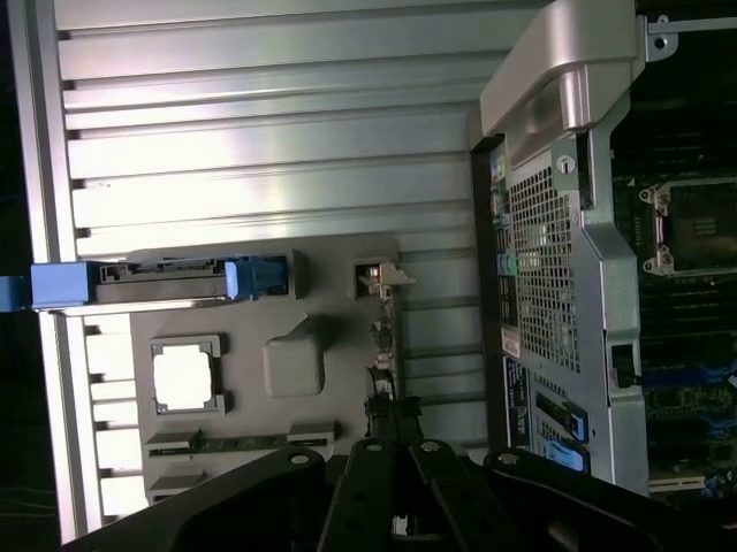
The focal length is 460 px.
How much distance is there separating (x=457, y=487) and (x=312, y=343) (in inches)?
5.70

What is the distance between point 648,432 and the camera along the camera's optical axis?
1.166 feet

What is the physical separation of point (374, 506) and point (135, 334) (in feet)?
1.105

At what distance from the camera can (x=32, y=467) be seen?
1.257 metres

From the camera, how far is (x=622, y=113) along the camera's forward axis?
21.6 centimetres

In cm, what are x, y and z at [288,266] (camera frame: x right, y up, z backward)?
(-5.6, 1.1, -32.4)

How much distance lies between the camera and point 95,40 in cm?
36.3

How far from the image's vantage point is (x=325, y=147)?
36.4 centimetres

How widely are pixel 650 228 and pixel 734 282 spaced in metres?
0.080

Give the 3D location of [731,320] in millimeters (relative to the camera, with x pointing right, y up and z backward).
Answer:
(287, -30, -353)

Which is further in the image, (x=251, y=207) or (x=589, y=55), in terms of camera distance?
(x=251, y=207)

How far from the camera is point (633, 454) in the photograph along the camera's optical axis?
8.06 inches

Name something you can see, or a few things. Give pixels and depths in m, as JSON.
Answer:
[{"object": "gpu", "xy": [385, 358], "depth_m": 0.294}]

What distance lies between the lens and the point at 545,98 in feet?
0.761

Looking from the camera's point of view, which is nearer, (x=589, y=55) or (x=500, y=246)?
(x=589, y=55)

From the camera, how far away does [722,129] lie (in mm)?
348

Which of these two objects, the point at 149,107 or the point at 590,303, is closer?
the point at 590,303

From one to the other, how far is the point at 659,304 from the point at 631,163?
112mm
